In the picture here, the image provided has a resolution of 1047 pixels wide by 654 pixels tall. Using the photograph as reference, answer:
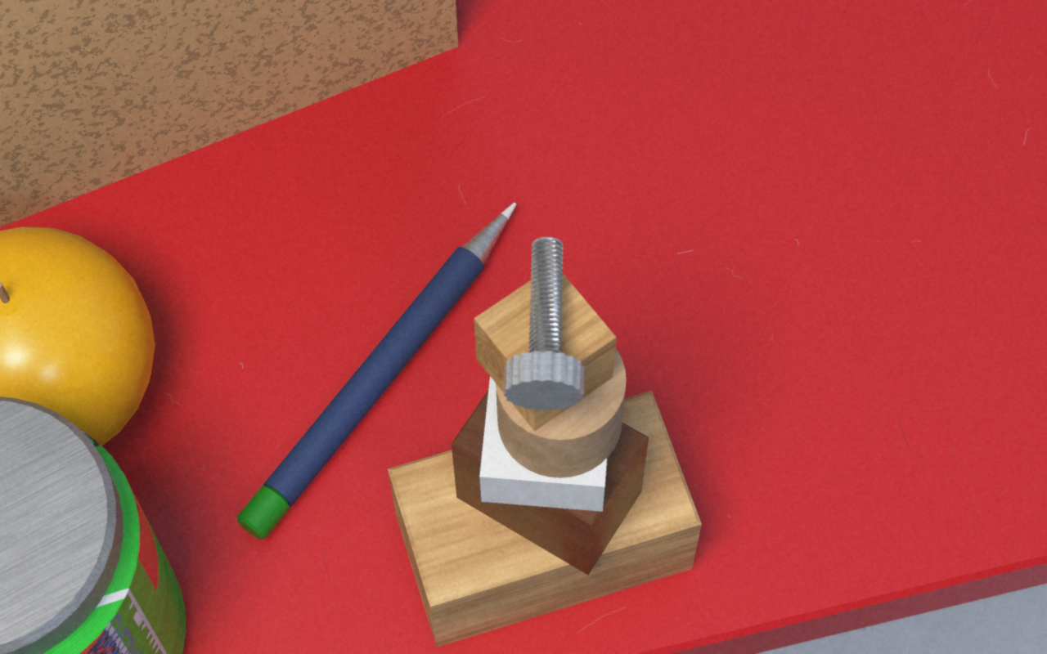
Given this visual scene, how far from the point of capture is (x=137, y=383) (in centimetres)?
65.3

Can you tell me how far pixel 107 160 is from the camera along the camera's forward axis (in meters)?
0.714

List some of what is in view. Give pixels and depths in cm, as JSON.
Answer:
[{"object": "marker", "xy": [369, 382], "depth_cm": 68.3}]

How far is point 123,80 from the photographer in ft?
2.223

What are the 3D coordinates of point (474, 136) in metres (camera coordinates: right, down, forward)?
(-0.017, -0.067, 0.734)

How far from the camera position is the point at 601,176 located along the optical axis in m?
0.728

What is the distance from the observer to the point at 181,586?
2.186ft

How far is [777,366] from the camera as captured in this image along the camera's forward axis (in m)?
0.697

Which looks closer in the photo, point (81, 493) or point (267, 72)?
point (81, 493)

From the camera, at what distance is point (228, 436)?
68.8cm

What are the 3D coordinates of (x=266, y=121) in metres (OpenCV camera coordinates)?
(-0.090, -0.072, 0.737)

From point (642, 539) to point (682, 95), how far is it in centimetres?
18.7

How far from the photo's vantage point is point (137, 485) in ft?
2.233

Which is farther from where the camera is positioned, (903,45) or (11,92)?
(903,45)

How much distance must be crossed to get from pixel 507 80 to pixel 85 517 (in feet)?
0.840

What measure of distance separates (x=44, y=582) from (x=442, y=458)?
0.134m

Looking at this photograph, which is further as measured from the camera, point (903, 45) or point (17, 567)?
point (903, 45)

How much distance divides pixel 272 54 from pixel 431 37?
63mm
